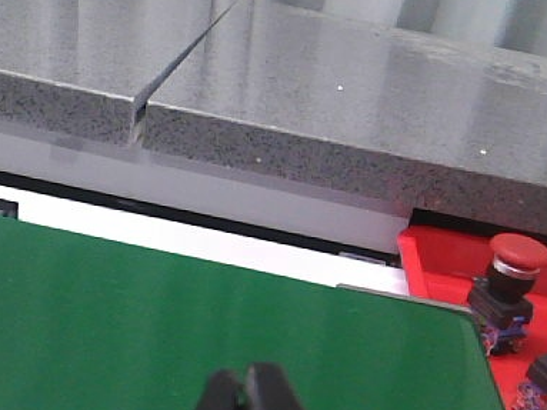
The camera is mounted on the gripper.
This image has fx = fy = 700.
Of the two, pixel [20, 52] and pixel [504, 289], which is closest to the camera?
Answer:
The nearer one is pixel [504, 289].
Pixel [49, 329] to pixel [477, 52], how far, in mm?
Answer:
Approximately 854mm.
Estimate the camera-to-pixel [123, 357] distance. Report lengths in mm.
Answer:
290mm.
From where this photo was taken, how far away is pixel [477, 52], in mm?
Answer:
I'd say 1013mm.
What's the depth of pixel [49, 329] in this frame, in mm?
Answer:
Estimated at 296mm.
